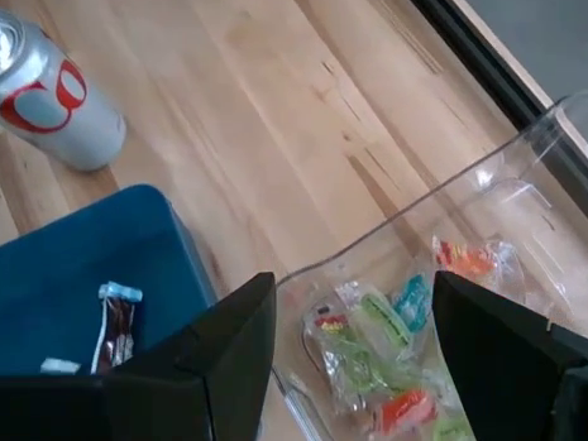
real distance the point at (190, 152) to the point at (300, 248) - 5 inches
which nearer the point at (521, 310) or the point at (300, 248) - the point at (521, 310)
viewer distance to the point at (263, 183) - 14 inches
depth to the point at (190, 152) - 14 inches
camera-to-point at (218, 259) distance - 13 inches
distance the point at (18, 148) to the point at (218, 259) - 8 inches
